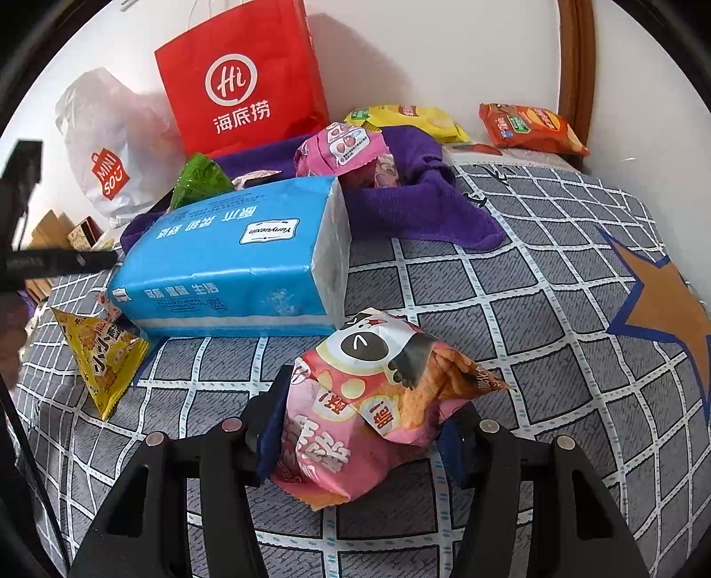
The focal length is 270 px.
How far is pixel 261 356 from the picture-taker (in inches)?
5.53

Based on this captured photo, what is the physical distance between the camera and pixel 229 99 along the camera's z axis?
27.6cm

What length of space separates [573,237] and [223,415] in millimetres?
273

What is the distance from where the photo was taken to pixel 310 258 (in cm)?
10.4

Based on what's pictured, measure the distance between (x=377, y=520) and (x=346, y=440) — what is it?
0.044m

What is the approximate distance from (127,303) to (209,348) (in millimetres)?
66

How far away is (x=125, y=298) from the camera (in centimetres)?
12.4

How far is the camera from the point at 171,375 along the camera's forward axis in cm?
13.7

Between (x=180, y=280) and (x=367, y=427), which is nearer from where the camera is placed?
(x=367, y=427)

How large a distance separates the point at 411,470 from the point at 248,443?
0.064 metres

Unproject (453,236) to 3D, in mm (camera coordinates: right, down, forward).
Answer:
(64, -46, 178)

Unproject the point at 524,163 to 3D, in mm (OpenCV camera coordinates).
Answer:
(216, -183, 280)

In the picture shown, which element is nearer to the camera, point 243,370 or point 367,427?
point 367,427

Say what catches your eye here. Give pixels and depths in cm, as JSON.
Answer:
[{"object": "blue tissue pack", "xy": [231, 258], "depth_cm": 11.0}, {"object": "yellow chip bag", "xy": [409, 118], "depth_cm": 32.1}, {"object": "bedspread", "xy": [556, 311], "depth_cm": 12.8}, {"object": "pink panda snack bag", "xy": [378, 383], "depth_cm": 7.6}, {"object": "orange bag", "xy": [529, 127], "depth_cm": 30.3}, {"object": "red paper bag", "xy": [240, 85], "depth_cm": 26.0}]

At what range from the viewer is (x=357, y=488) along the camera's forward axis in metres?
0.066

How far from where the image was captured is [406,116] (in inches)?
12.71

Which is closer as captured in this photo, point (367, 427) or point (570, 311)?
point (367, 427)

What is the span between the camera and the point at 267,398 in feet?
0.280
